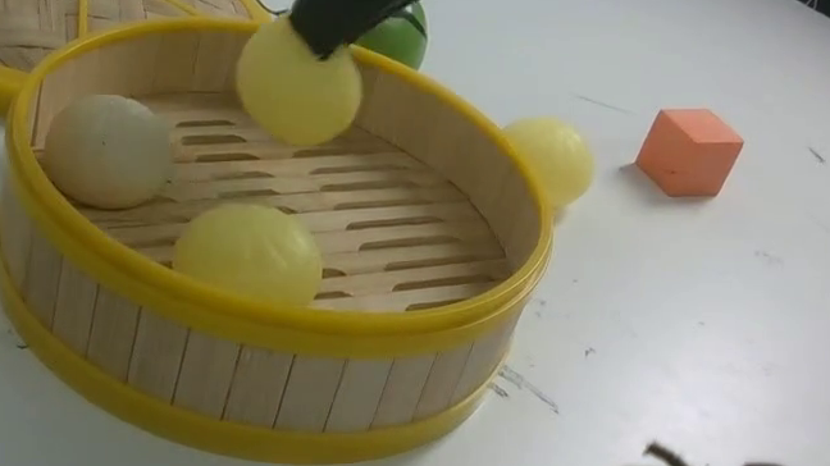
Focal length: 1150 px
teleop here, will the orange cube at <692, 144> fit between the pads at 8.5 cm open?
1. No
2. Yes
2

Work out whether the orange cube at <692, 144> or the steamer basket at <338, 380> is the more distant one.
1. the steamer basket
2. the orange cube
2

